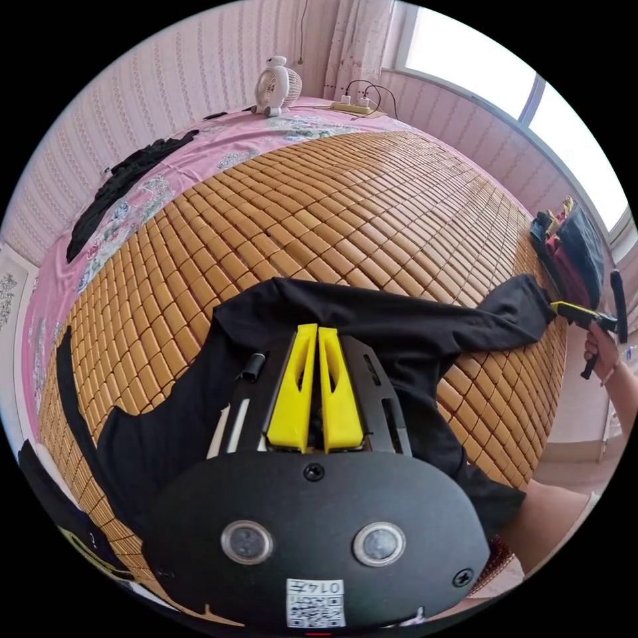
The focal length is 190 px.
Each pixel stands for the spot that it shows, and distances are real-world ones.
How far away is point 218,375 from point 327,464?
0.644ft

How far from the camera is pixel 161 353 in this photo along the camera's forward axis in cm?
20.5

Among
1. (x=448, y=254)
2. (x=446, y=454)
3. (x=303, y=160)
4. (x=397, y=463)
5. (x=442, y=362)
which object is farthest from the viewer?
(x=303, y=160)

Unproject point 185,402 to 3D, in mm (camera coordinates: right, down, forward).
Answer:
(-169, 95, 184)

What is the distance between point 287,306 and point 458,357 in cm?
25.3

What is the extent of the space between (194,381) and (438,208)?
0.577 m

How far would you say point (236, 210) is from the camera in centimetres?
29.1

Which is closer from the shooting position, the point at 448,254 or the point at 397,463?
the point at 397,463

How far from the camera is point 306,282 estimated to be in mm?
236

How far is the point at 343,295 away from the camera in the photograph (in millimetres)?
236

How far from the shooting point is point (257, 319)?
0.227 meters

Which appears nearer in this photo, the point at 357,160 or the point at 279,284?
the point at 279,284

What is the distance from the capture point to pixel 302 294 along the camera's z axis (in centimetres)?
23.5

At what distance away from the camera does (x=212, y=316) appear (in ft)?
0.726

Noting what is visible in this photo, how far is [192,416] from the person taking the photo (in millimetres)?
180

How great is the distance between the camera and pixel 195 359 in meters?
0.205

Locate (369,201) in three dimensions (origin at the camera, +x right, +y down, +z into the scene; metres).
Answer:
(0.096, -0.246, 0.317)

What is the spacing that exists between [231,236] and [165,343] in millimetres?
198

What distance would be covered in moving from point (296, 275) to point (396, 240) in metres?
0.184

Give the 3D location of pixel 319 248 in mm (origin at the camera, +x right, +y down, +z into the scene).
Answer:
(-2, -118, 271)

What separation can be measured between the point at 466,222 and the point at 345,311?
0.419 m

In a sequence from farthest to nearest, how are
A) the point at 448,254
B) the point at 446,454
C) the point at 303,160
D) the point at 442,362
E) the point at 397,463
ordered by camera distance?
1. the point at 303,160
2. the point at 448,254
3. the point at 442,362
4. the point at 446,454
5. the point at 397,463

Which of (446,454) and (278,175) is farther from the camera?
(278,175)
